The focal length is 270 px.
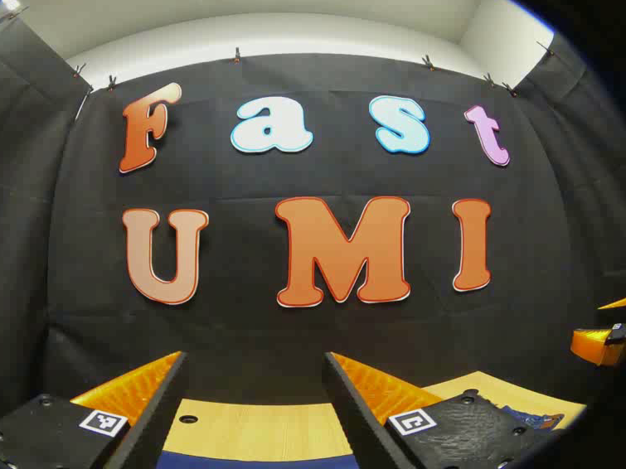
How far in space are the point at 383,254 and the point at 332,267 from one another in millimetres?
178

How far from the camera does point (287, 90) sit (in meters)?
0.91

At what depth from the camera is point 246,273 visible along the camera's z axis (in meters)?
0.81

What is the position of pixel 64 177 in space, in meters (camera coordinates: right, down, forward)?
(-1.012, -0.293, 0.720)

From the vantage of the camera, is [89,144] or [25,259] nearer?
[25,259]

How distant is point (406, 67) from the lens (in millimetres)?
979

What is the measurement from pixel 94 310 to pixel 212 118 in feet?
3.15

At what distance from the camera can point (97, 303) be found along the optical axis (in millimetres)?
717

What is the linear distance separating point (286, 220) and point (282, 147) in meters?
0.30

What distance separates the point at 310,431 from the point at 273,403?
0.738 feet

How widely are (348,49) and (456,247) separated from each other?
118.5cm

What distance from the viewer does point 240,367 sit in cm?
79.0

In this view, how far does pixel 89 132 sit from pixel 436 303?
160.6cm

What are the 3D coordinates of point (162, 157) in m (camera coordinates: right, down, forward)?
(-0.532, -0.327, 0.813)

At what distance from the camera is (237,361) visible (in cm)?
78.9

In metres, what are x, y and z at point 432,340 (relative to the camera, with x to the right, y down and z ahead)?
(0.468, 0.429, 0.852)

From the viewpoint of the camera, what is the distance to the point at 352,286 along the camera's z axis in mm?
829

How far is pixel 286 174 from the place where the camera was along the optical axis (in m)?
0.85

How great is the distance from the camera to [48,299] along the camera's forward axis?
0.64 metres
